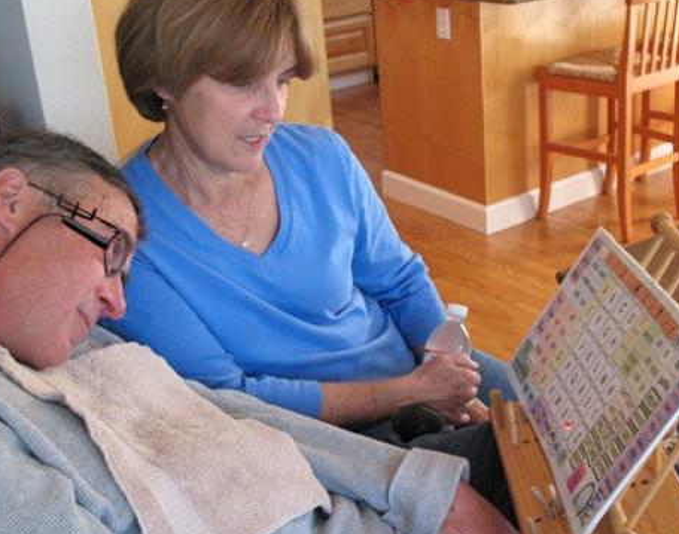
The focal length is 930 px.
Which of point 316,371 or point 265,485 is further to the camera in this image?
point 316,371

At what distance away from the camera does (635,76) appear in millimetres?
3272

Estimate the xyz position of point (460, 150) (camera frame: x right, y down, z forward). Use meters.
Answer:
(0.47, -0.45, 3.58)

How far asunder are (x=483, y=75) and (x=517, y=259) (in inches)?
26.7

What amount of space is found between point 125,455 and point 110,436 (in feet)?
0.09

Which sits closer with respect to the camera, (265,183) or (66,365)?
(66,365)

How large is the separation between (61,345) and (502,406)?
60 cm

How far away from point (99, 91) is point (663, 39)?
227 centimetres

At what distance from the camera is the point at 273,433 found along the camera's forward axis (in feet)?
3.79

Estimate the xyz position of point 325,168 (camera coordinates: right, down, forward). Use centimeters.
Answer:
(-2, -17, 158)

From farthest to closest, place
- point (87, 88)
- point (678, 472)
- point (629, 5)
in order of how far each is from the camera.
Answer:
point (629, 5), point (87, 88), point (678, 472)

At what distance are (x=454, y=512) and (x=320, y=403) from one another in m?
0.35

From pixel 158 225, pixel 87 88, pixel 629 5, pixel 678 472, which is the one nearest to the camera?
pixel 678 472

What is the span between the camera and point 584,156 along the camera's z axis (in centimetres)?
340

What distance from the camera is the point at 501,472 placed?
1.27m

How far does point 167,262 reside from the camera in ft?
4.60

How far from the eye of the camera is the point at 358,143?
4801mm

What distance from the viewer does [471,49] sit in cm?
336

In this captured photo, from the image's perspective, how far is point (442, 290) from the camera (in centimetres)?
320

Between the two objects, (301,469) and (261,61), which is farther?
(261,61)

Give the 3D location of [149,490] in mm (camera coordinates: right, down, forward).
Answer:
(-204, 240, 996)

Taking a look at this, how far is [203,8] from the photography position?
1315mm

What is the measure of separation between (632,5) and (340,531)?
250 centimetres
